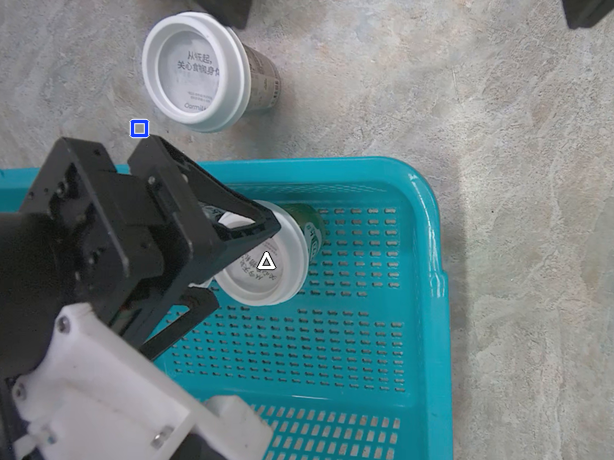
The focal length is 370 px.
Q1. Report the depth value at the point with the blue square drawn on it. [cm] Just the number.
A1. 38.6

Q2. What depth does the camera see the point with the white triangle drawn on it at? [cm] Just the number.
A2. 28.0

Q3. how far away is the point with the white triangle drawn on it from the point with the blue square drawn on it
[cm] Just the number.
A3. 19.2

